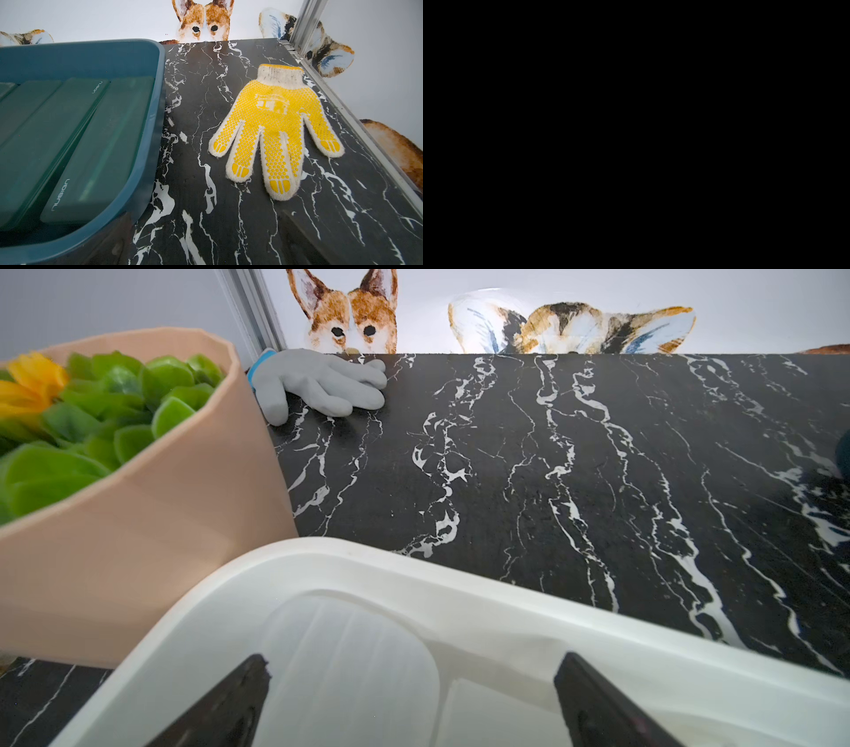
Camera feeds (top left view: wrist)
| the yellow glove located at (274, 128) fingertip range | 6.0 in |
